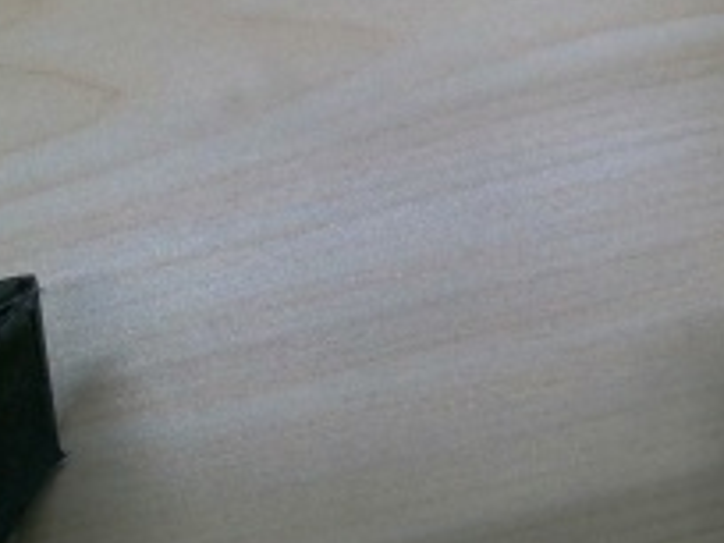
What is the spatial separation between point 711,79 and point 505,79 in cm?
3.1

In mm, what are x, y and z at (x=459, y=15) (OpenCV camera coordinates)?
(15, -40, 121)

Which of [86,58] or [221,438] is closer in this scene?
[221,438]

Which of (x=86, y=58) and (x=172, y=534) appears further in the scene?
(x=86, y=58)

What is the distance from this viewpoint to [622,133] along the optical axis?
0.11 metres

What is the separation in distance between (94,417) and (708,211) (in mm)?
88

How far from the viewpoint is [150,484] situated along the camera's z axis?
95mm

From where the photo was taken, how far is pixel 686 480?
0.10 meters

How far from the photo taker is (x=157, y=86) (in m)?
0.12

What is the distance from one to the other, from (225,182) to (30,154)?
2.9cm

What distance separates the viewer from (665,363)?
101 mm

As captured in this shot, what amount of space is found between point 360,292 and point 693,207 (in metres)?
0.05

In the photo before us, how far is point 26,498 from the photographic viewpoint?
0.09 metres

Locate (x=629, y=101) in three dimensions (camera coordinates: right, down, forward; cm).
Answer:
(4.0, -2.5, 11.5)

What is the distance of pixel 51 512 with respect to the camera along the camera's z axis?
0.09 m

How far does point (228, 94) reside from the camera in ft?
0.38

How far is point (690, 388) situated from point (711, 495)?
1.3 cm

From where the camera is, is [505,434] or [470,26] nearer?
[505,434]

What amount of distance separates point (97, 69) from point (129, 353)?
4.5 centimetres

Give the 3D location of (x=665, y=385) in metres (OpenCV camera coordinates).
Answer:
(0.039, 0.015, 0.100)

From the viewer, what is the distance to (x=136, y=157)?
0.364 feet
